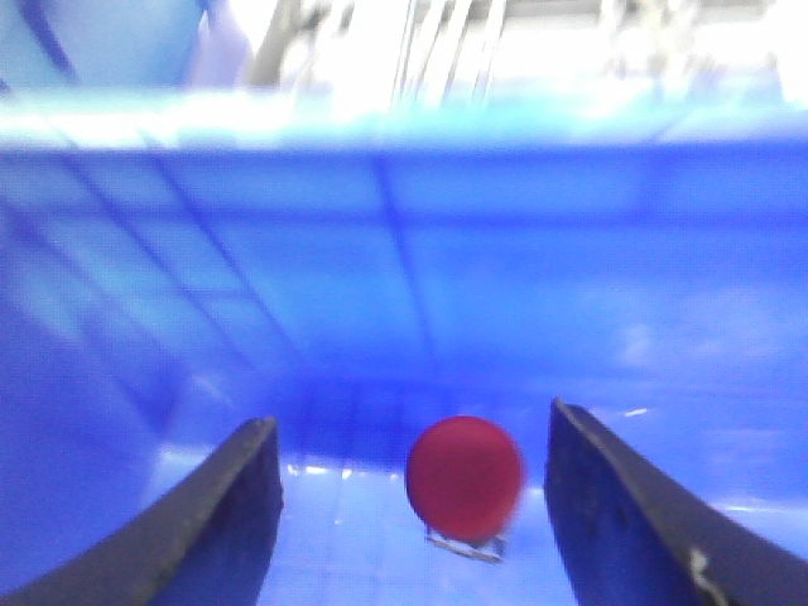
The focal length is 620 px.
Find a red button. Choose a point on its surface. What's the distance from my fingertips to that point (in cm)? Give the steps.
Where the fingertips would meet: pixel (416, 459), depth ≈ 11.7 cm
Red button: pixel (463, 463), depth ≈ 20.4 cm
Ahead = object depth − fingertip depth = 20.4 − 11.7 = 8.7 cm
Right of the fingertips ≈ 1.8 cm
Down from the fingertips ≈ 2.6 cm
Total distance = √(ahead² + right² + down²) = √(8.7² + 1.8² + 2.6²) = 9.3 cm
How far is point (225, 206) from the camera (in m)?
0.198
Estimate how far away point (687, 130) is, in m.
0.151
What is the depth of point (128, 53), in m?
0.365
